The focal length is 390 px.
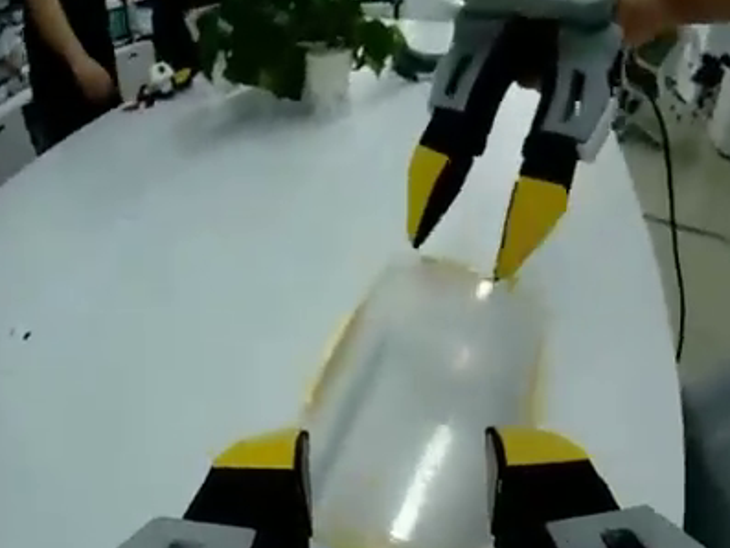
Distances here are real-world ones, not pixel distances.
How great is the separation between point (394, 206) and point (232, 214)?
0.184 metres

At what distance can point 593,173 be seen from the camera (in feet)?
1.535

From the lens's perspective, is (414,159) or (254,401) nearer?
(414,159)

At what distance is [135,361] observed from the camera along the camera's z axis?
0.283 metres

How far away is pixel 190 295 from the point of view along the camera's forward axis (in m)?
0.338

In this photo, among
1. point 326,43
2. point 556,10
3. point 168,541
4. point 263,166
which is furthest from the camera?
point 326,43

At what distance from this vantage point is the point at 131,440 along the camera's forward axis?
23.2 cm

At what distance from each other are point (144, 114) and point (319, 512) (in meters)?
0.883

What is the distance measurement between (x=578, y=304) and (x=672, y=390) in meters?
0.117

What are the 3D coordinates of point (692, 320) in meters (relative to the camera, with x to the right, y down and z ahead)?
(1.362, 0.227, 1.204)

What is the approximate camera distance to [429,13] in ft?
13.628

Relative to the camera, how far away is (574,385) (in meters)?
0.251

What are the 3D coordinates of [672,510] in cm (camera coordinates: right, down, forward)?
(20.0, 16.7, 16.4)

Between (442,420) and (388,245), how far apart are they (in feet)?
0.600

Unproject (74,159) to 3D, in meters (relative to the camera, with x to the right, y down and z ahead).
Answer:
(-0.612, -0.222, 0.618)

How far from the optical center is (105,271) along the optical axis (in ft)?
1.201

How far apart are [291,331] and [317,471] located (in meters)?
0.117

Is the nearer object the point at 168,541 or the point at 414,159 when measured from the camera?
the point at 168,541

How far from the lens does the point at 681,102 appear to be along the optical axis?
2760mm

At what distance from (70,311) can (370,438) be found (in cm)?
33.1

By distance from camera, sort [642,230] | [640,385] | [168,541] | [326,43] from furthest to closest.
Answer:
1. [326,43]
2. [642,230]
3. [640,385]
4. [168,541]

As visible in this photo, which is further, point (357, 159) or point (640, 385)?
point (357, 159)

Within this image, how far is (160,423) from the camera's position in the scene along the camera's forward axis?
0.244m
